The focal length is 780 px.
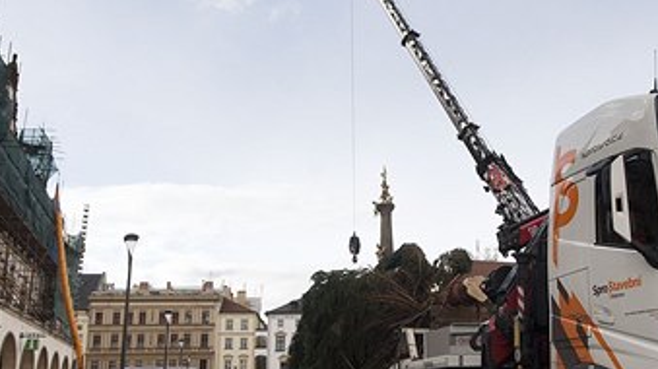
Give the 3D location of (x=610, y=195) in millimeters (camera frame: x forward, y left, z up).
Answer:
(6413, -2380, -90)

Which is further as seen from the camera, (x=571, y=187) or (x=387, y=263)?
(x=387, y=263)

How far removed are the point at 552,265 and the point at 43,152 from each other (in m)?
36.3

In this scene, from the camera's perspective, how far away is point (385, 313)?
13.0 metres

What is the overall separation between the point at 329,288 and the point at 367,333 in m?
1.45

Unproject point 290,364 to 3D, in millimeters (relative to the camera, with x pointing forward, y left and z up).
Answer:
(16177, 794, -3753)

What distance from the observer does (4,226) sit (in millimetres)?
35425

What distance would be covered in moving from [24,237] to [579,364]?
35952mm

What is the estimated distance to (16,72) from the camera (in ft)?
121

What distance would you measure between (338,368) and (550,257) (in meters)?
6.64

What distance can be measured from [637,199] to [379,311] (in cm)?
748

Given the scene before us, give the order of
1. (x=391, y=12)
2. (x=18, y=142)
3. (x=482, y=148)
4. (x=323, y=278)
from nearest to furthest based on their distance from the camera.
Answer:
(x=323, y=278) → (x=482, y=148) → (x=391, y=12) → (x=18, y=142)

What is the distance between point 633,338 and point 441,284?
279 inches

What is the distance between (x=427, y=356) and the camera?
11362mm

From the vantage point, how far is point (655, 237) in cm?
584

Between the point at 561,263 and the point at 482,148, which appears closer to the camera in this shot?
the point at 561,263

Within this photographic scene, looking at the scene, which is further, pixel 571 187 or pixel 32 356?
pixel 32 356

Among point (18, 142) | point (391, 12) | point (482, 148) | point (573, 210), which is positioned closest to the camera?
point (573, 210)

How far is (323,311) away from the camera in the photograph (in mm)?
13991

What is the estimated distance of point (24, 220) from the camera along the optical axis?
122 feet

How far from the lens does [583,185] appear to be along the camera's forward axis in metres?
7.16

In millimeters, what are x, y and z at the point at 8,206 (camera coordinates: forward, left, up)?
(34416, 13651, -995)

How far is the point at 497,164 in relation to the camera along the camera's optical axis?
2224 cm
